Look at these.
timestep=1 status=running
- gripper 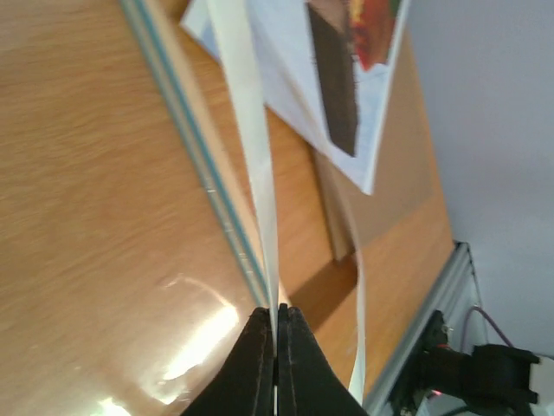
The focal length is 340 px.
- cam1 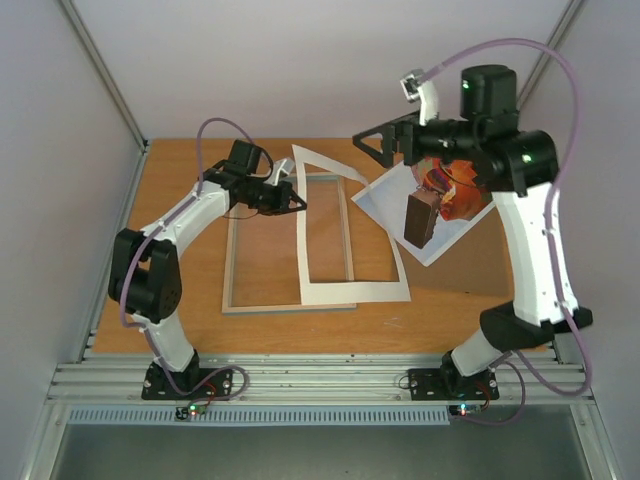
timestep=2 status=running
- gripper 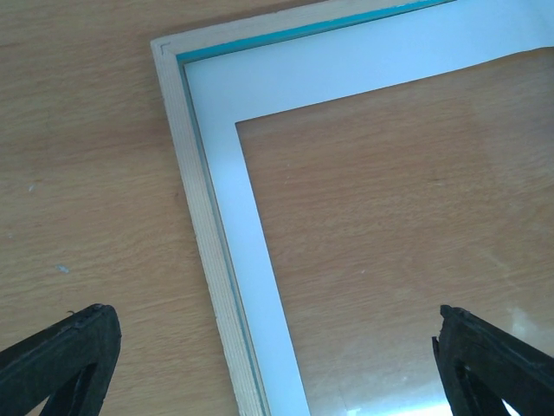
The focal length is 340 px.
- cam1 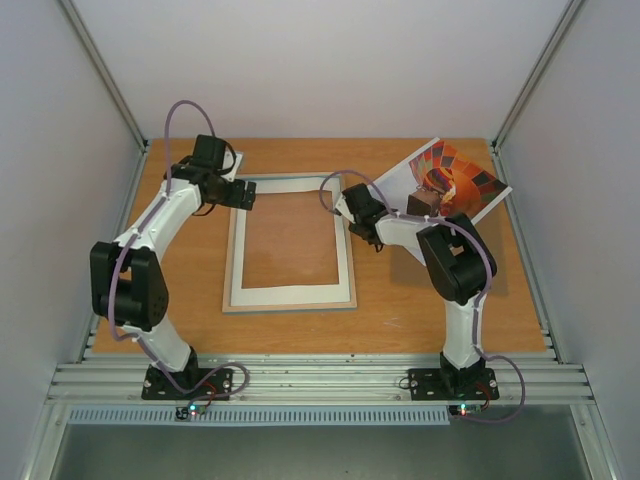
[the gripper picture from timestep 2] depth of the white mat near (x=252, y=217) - 24 centimeters
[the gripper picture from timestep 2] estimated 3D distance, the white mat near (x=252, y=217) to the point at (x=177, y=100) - 9 centimeters
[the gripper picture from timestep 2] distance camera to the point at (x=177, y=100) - 23 centimeters
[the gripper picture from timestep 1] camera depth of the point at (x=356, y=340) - 41 centimeters
